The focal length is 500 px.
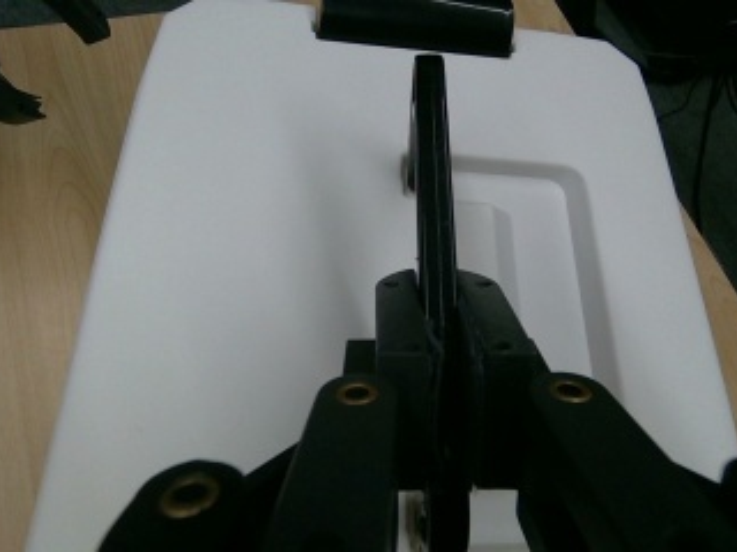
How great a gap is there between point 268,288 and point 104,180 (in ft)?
0.917

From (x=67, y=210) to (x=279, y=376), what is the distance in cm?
29.5

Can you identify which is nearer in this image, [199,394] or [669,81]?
[199,394]

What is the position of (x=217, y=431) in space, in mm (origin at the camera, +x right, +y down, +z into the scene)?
(-33, 34, 112)

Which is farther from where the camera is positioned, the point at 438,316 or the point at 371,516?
the point at 438,316

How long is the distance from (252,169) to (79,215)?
244 millimetres

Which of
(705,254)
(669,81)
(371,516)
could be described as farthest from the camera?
(669,81)

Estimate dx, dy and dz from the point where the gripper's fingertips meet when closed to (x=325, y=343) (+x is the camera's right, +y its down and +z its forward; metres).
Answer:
(-0.026, 0.012, 0.022)

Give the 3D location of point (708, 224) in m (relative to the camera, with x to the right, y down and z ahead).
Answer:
(0.874, -0.133, 1.239)

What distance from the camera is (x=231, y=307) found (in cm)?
13.2

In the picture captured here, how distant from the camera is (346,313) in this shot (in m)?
0.141

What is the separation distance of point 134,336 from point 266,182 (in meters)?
0.062

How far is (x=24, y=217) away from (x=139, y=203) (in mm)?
257

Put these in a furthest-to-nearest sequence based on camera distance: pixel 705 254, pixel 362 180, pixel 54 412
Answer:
pixel 705 254 → pixel 54 412 → pixel 362 180

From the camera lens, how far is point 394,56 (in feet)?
0.598

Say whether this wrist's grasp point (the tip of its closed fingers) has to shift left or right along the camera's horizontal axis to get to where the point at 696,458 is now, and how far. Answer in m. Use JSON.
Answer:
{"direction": "right", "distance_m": 0.070}

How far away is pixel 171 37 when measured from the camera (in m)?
0.173

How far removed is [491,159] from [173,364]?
0.117 metres

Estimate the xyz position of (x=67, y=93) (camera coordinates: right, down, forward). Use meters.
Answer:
(-0.223, -0.136, 0.381)

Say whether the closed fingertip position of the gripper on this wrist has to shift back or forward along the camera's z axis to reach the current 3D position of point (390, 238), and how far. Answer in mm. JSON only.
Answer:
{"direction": "forward", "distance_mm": 49}

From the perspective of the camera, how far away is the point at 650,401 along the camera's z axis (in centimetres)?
13.1

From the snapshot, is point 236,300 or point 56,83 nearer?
point 236,300

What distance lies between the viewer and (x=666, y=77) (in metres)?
1.423

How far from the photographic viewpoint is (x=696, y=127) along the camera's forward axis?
136.9 cm

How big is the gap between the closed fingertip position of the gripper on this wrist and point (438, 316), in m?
0.020

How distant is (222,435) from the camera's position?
0.367 ft

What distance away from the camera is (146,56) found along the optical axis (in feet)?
1.333
